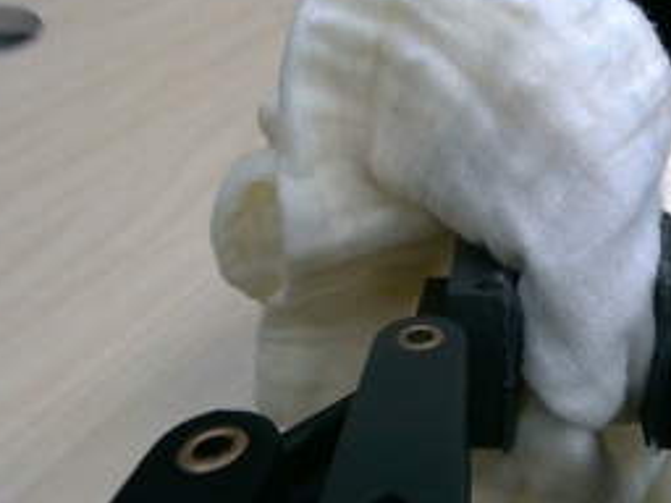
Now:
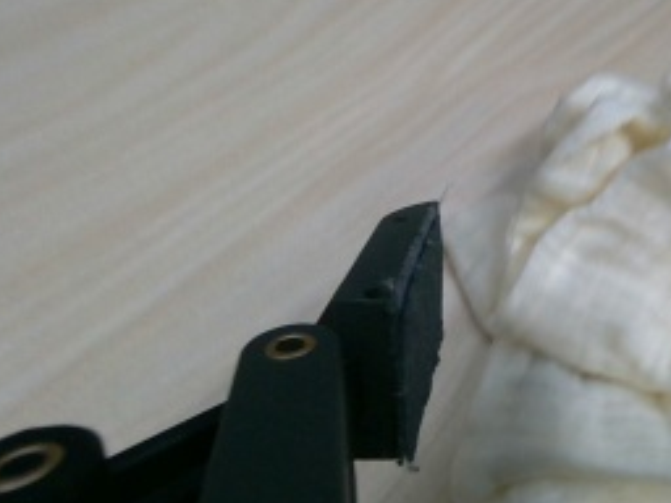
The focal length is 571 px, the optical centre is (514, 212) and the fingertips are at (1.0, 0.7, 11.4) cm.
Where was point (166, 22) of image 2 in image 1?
[57, 206]
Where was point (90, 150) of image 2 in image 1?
out of view
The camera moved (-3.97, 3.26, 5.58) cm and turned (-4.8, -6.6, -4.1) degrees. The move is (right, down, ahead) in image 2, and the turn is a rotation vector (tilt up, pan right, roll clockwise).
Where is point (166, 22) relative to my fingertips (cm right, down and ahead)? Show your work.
Match in image 1: (57, 206)
Lens distortion: small
With the camera's turn undone = (57, 206) rotated by (4.8, 6.6, 4.1) degrees = (157, 132)
Parallax in y = 132 − 22 = 110 px
Pixels from centre = 132 − 212 = -80 px
Depth = (focal length × move down − pixels from centre × move ahead) ÷ parallax = (571 × 3.26 − (-80) × 5.58) ÷ 110 = (1861.46 − (-446.4)) ÷ 110 = 2307.86 ÷ 110 = 21.0 cm
Right of the camera ≈ -12.9 cm
Down from the camera ≈ -7.1 cm
Offset = (right, down, depth) − fingertips = (-12.9, -7.1, 21.0) − (1.0, 0.7, 11.4) = (-13.9, -7.8, 9.6) cm
If I closed now, would that point be between the fingertips? no
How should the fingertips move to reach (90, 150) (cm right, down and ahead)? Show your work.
Match in image 1: out of view, so can't triangulate
Depth by eye ≈ 17.4 cm
Right of the camera ≈ -13.1 cm
Down from the camera ≈ -1.9 cm
Offset = (right, down, depth) − fingertips = (-13.1, -1.9, 17.4) − (1.0, 0.7, 11.4) = (-14.1, -2.6, 6.0) cm
If I closed now, would that point be between the fingertips? no
